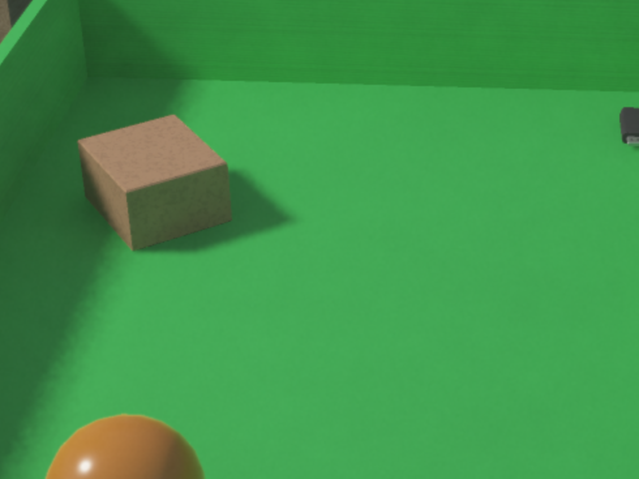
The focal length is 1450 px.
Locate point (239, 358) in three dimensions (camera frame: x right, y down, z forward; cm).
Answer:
(-3.5, 5.2, 63.6)

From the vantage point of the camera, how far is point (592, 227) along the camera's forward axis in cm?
71.7

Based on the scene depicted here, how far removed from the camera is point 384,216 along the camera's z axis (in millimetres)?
734

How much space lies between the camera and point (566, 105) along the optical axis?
832mm

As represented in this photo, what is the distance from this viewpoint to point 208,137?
0.812 meters

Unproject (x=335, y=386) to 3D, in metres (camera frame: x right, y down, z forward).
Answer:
(0.007, 0.062, 0.616)

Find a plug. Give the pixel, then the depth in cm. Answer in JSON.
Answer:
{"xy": [633, 127], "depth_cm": 79.1}

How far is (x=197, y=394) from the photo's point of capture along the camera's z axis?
61.5 centimetres

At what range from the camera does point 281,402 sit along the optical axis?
1.997 ft

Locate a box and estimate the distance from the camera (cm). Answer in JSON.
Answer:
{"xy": [155, 182], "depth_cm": 70.1}

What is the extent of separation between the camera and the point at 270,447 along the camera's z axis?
585 mm

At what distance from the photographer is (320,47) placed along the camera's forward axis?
33.61 inches
